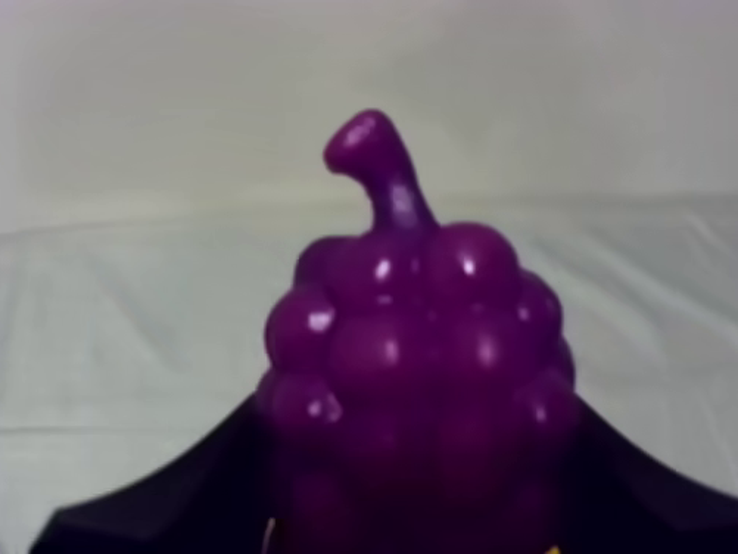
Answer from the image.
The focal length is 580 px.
What depth does the camera see point column 336, row 27 at? In cm, please.
Answer: About 38.1 cm from the camera.
Pick the farther one: point column 712, row 357 or point column 114, row 481.
Answer: Point column 712, row 357 is further.
Does point column 441, row 292 appear closer to the camera than point column 438, row 207 in this picture?
Answer: Yep
